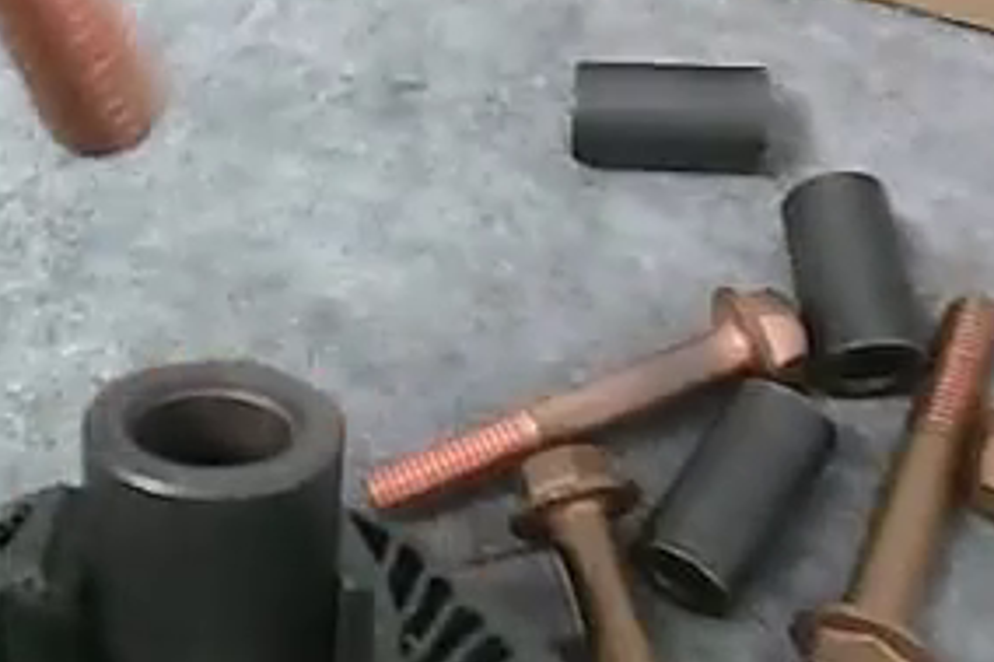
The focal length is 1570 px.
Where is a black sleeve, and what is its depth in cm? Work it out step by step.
Location: (204, 656)
Edges: (82, 621), (337, 621)
Size in the image = 337 - 82 = 255 px
Physical size: about 2.0 cm
Depth = focal length * physical size / size in the image = 1570 * 2.0 / 255 = 12.3 cm
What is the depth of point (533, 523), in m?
0.243
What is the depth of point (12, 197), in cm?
30.7
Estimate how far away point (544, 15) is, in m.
0.314
